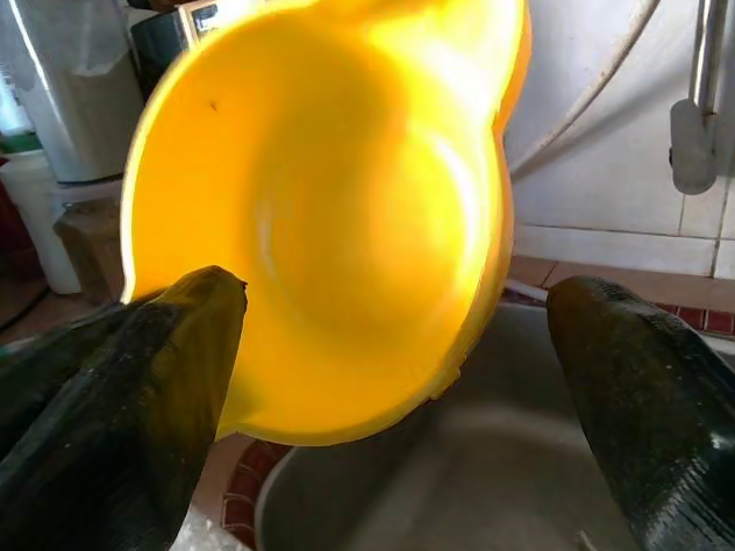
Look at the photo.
(1) Need depth of point (382, 413) from the camera. (in inches) A rough figure will do. Tell me briefly.
Solution: 5 inches from the camera.
(2) Would you say point (150, 514) or point (43, 194) is farther from the camera? Tell me briefly.
Solution: Point (43, 194), I'd say.
(3) how far is point (63, 213) from point (100, 249) in real life
(in inches) A rough figure will do. Tell me briefly.
Solution: Close to 2 inches.
(4) Determine whether point (275, 297) or point (63, 213) is closer to the camera. Tell me briefly.
Solution: Point (275, 297) is closer.
(5) Point (100, 249) — depth? (in inches) A rough figure will do. Tell me briefly.
Solution: That's 19 inches.
(6) Estimate the distance between the camera and point (633, 298). (in inches) A rough figure will do. Tell me briefly.
Solution: Around 3 inches.
(7) Distance between point (150, 514) and point (43, 194) please
(in inches) A rough figure will do. Tell me briefly.
Solution: Around 24 inches, point to point.
(8) How far does point (382, 413) sit from point (275, 297)? (in inches) A rough figure will do. Tell me briefly.
Solution: They're about 3 inches apart.
